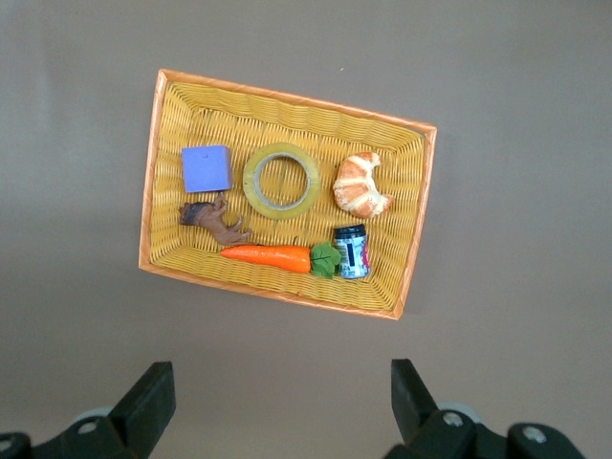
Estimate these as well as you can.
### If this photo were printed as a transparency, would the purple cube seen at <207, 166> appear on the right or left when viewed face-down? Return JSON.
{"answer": "right"}

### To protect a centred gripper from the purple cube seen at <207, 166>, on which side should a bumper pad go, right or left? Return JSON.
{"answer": "left"}

